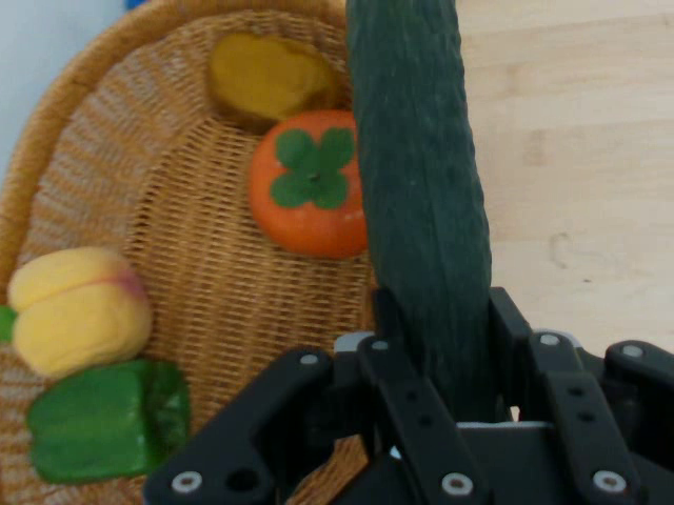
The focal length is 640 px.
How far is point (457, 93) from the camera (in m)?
0.19
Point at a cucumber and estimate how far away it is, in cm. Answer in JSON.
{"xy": [421, 211], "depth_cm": 17.8}
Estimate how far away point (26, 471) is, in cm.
37.6
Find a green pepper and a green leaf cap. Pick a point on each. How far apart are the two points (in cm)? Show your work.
Green pepper: at (99, 422), depth ≈ 33.8 cm
Green leaf cap: at (310, 189), depth ≈ 34.5 cm
Difference across the image ≈ 16.6 cm
Depth difference = 34.5 − 33.8 = 0.7 cm
Distance = √(difference across the image² + depth difference²) = √(16.6² + 0.7²) = 16.6 cm
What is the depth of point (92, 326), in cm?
35.2
